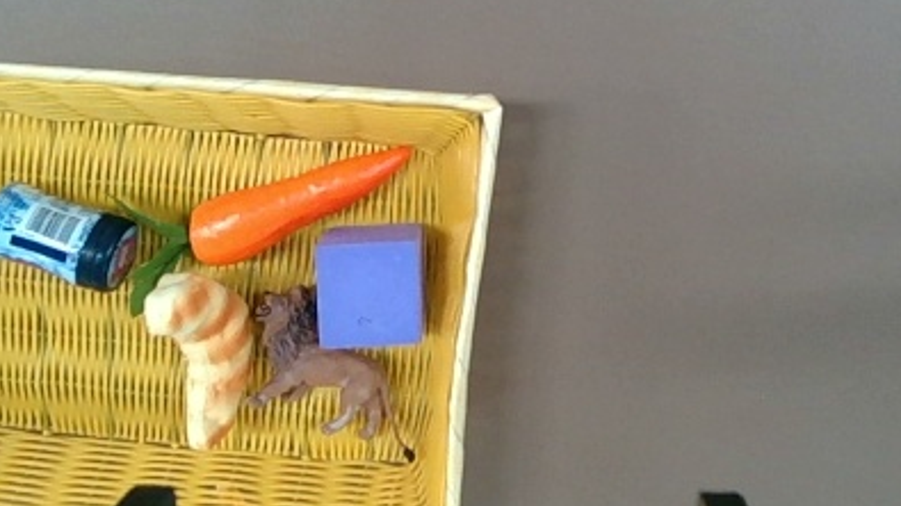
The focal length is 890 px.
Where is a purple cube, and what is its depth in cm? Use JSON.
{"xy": [370, 265], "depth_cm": 50.9}
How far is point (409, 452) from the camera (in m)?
0.565
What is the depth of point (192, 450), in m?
0.594
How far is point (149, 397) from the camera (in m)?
0.589
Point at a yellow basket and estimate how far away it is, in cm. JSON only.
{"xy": [5, 397], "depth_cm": 59.0}
